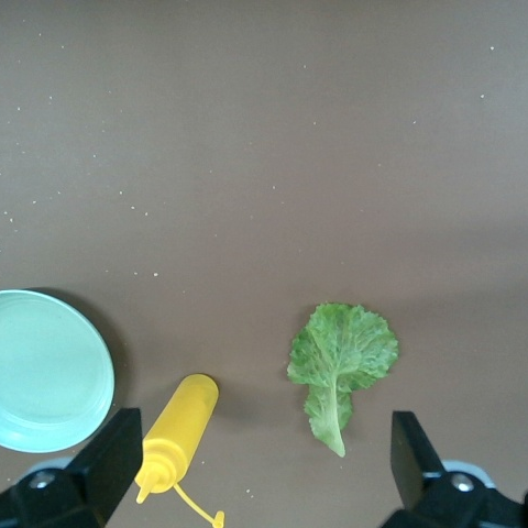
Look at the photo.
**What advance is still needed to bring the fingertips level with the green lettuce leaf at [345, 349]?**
Looks like 11.7in.

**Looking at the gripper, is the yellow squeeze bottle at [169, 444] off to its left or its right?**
From what I can see, left.

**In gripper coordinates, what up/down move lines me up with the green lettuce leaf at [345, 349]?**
Move 2.6in down.

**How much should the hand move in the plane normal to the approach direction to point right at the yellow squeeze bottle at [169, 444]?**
You'd move 3.8in to the left and 4.5in down.

